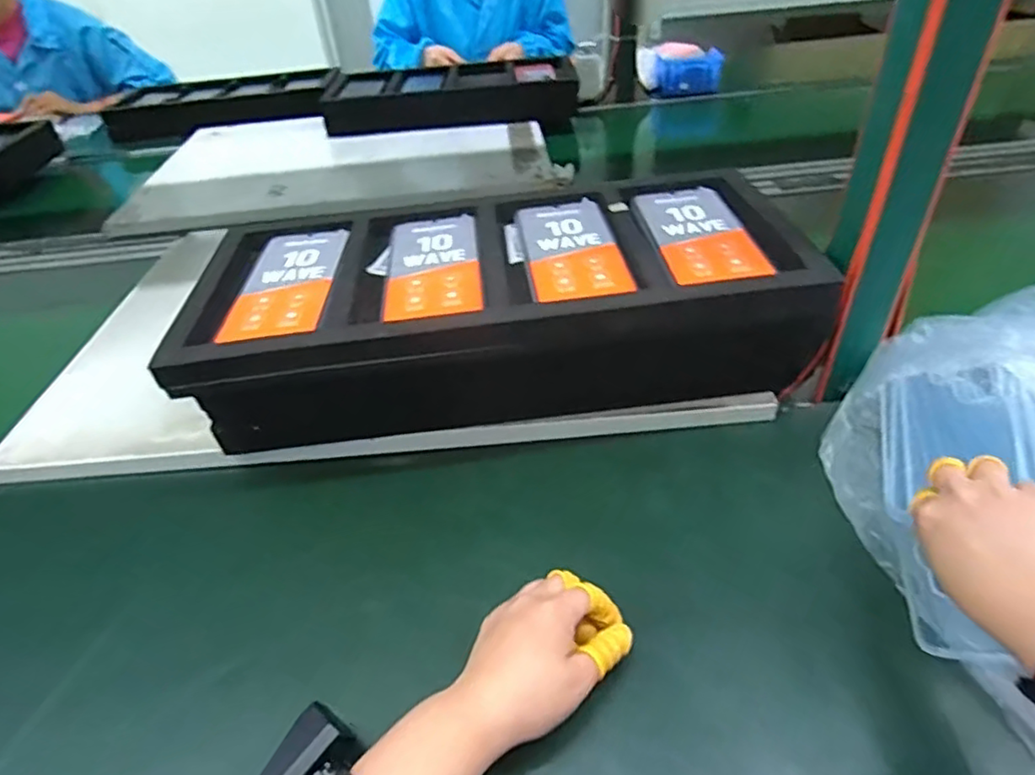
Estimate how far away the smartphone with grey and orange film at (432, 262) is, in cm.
51.8
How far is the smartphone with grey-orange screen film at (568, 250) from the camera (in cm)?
52.1
